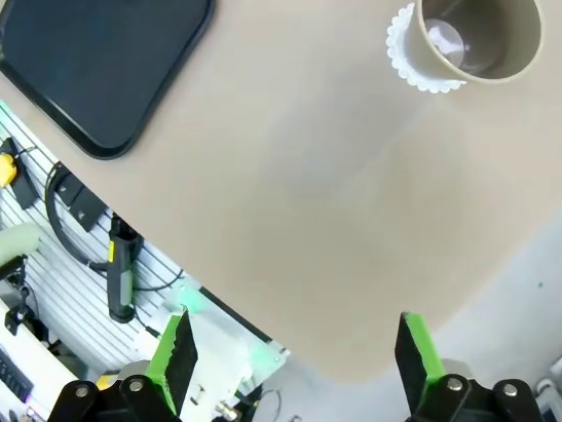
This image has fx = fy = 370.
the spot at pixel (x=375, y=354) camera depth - 44.4 cm.
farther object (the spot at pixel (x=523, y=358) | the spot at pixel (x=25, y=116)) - The spot at pixel (x=523, y=358).
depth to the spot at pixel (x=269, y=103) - 38.0 cm.
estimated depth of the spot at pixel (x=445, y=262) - 39.2 cm.
